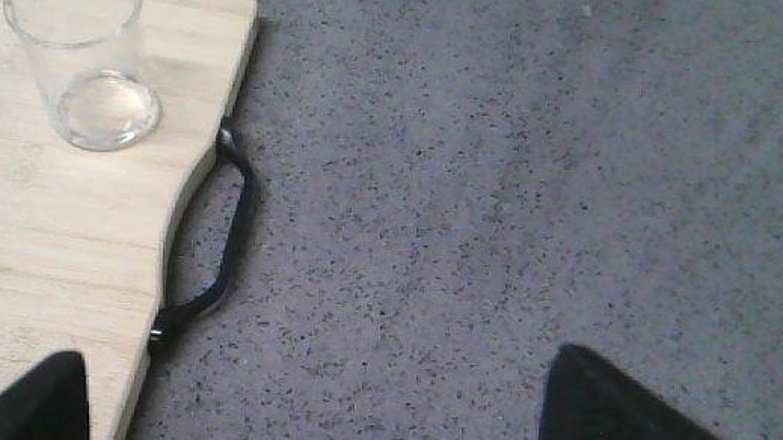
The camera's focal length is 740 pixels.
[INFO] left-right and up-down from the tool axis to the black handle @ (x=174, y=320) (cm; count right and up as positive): -5, -6
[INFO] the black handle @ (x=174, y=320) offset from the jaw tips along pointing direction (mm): 136
